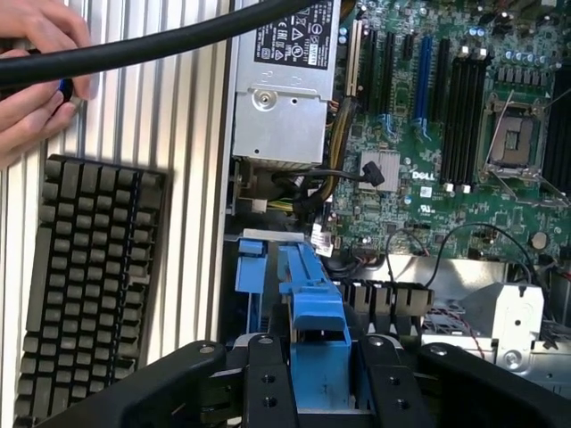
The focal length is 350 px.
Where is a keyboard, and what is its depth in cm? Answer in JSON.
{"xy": [100, 211], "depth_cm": 37.0}
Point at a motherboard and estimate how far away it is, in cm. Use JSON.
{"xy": [465, 80], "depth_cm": 39.5}
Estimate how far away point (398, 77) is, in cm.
39.3
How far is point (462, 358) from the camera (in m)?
0.097
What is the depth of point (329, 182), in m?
0.320
